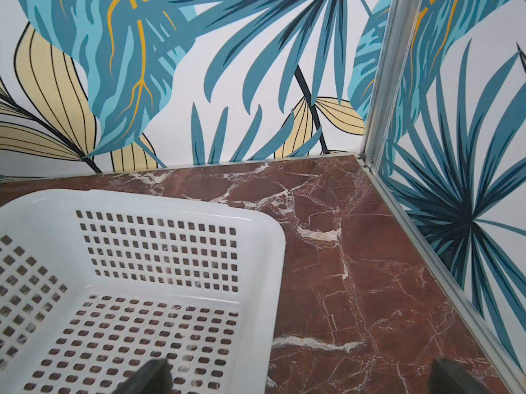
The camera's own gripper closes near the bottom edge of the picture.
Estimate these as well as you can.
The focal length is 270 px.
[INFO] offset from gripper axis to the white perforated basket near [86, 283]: left 0.236 metres; down 0.110 metres
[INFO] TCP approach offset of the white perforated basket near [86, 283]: 0.176 metres
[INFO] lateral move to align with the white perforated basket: left 0.236 metres
